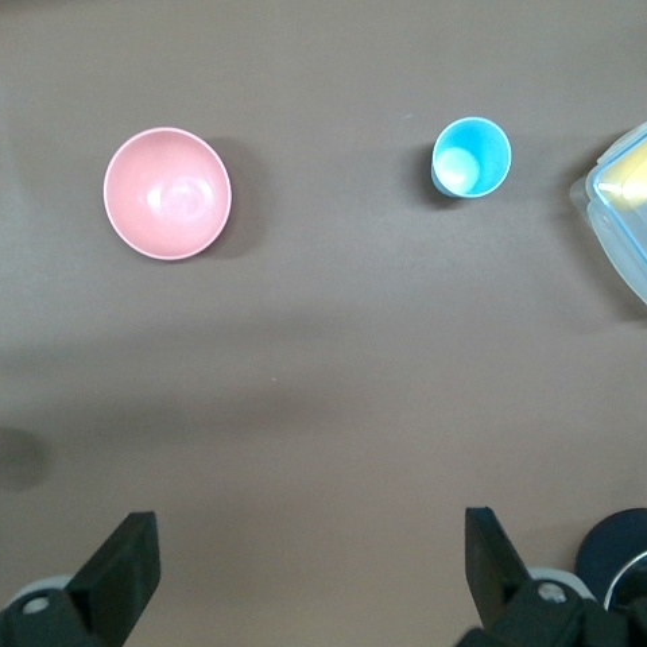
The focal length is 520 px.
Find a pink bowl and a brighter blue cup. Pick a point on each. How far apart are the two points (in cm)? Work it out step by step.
Pink bowl: pixel (166, 188), depth: about 58.0 cm
Brighter blue cup: pixel (472, 154), depth: about 57.9 cm
Gap in the image plane: about 34.3 cm
Depth gap = 58.0 - 57.9 = 0.1 cm
Straight-line distance = sqrt(gap in the image plane^2 + depth gap^2) = sqrt(34.3^2 + 0.1^2) = 34.3 cm
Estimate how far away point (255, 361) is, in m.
0.616
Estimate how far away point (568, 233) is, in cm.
59.4
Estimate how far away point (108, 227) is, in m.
0.600
